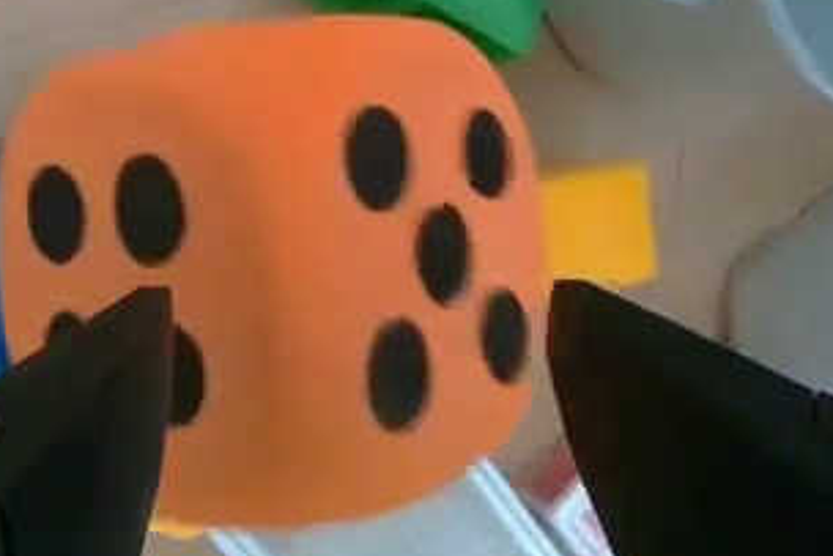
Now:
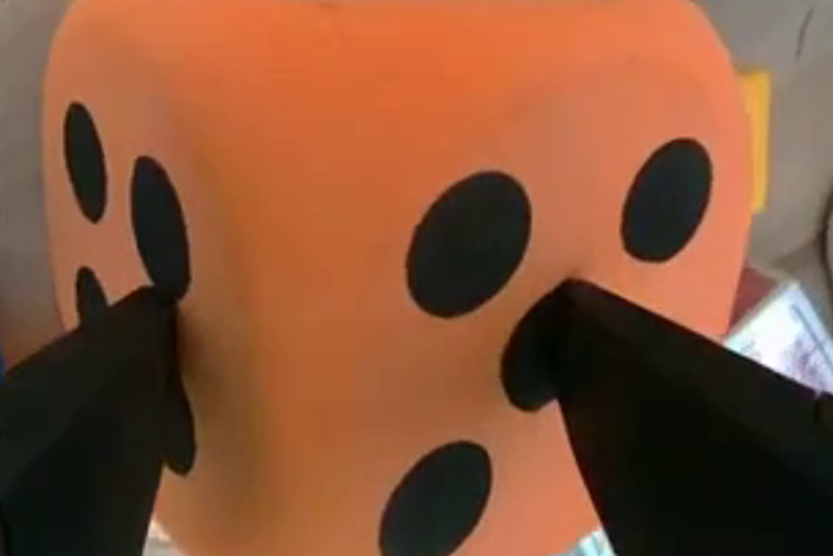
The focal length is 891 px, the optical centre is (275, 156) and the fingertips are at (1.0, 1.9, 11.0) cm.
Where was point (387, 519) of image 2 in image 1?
[371, 378]
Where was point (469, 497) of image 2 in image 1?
[420, 366]
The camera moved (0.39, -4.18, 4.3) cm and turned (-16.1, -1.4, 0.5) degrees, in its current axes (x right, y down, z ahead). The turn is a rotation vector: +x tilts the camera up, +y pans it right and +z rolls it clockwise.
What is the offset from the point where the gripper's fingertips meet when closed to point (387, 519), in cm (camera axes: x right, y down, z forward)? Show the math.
Same point in image 1: (371, 378)
Lens distortion: small
With the camera's turn undone = (371, 378) rotated by (16.1, 1.4, -0.5) degrees = (391, 123)
Parallax in y = 123 - 519 = -396 px
Pixels from centre = 123 - 156 = -33 px
Depth = (focal length * move down - pixels from centre * move ahead) / parallax = (891 * (-4.18) - (-33) * 4.3) / (-396) = (-3724.38 - (-141.9)) / (-396) = -3582.48 / (-396) = 9.0 cm
Right of the camera = (x - centre x) * depth / focal length = (387 - 275) * 9.0 / 891 = 1.1 cm
Down from the camera = (y - centre y) * depth / focal length = (519 - 156) * 9.0 / 891 = 3.7 cm
Offset = (right, down, depth) - fingertips = (1.1, 3.7, 9.0) - (1.0, 1.9, 11.0) = (0.1, 1.8, -2.0) cm
Between the fingers? maybe
